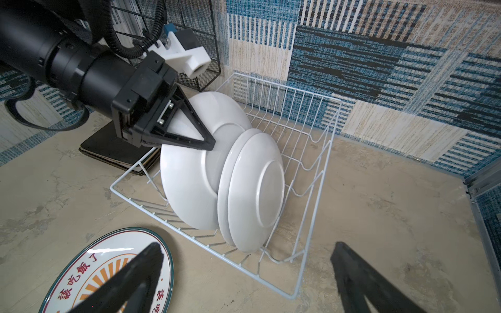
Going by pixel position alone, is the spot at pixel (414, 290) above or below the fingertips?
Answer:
Below.
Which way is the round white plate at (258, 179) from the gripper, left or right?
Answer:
right
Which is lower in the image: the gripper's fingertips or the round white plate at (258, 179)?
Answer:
The gripper's fingertips.
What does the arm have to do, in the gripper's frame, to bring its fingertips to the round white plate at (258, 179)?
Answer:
Right: 1.9 centimetres, down: 7.0 centimetres, forward: 16.7 centimetres.
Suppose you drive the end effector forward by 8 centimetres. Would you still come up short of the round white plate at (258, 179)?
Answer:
Yes.
